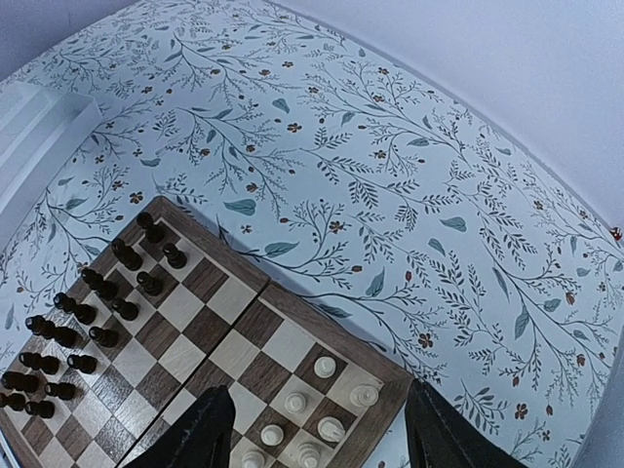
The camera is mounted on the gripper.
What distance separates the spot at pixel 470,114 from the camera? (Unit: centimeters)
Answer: 43.4
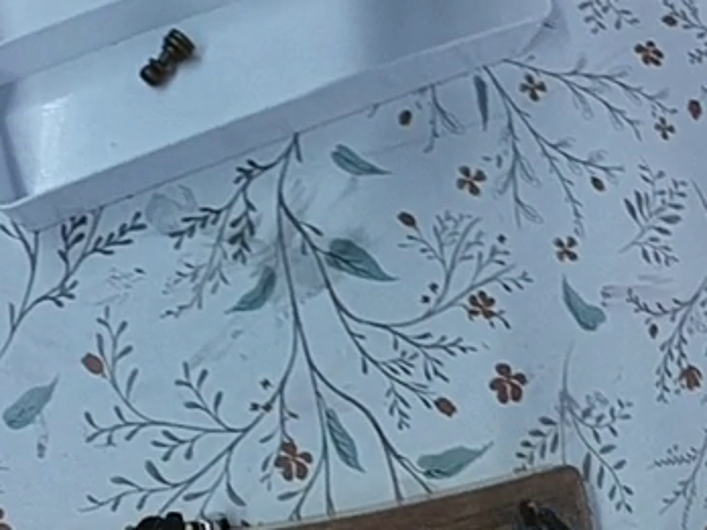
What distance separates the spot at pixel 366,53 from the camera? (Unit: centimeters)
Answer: 32.0
